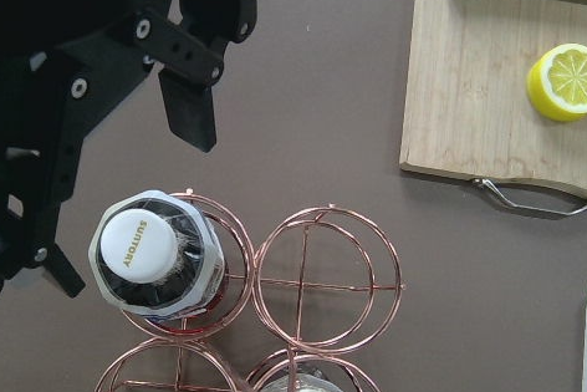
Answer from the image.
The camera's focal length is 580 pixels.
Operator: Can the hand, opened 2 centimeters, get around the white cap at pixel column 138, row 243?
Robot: No.
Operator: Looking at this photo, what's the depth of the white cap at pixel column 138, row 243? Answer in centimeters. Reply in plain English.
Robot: The range from the camera to the white cap at pixel column 138, row 243 is 25.3 centimeters.
